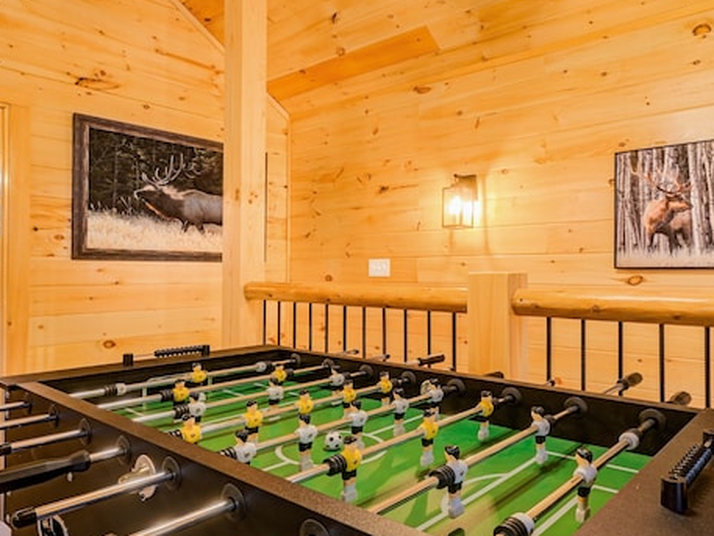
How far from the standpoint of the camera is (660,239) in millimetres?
2469

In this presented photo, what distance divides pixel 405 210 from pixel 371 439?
2541 mm

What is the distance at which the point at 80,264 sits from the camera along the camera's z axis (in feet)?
10.6

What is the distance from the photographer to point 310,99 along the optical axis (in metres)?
4.03

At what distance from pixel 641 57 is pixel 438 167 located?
1.27 meters

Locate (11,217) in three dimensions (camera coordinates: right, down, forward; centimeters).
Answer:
(-182, -27, 300)

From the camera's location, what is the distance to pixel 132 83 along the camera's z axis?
135 inches

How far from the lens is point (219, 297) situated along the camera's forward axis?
3800 millimetres

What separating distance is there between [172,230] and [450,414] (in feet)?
9.02

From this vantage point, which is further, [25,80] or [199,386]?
[25,80]

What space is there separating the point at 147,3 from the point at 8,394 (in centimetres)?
294

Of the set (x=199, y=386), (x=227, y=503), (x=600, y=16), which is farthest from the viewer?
(x=600, y=16)

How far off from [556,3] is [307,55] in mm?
1663

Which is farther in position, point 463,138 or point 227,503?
point 463,138

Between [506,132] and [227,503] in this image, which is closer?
[227,503]

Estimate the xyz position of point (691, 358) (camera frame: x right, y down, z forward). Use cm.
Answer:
(157, 42, 243)

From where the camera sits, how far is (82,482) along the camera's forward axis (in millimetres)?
1041

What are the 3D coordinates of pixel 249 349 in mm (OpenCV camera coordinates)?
(-371, 283, 1912)

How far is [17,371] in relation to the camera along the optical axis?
9.83 feet

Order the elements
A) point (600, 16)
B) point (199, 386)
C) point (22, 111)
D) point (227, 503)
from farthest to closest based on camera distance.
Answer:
point (22, 111) → point (600, 16) → point (199, 386) → point (227, 503)

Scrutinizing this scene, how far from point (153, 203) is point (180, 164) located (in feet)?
1.06

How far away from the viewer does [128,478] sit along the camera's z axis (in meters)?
0.86

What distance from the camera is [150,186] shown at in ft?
11.4
